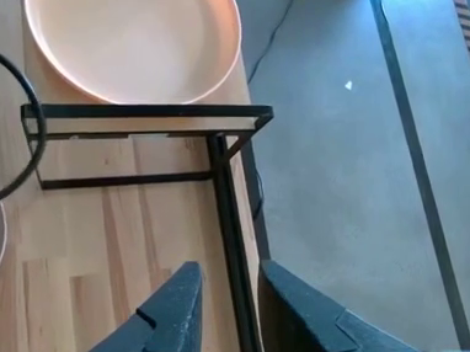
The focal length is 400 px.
Q: Move the end effector until it points at the beige plate at 139,43 — how far in each direction, sideways and vertical? Answer in inches. Tell me briefly.
A: 2.4 in left and 2.7 in up.
Q: How far is the beige plate at 139,43 beyond where the jaws currently end, along the gripper axis? Answer in inches. Tell me briefly.
A: Something like 11.5 in.
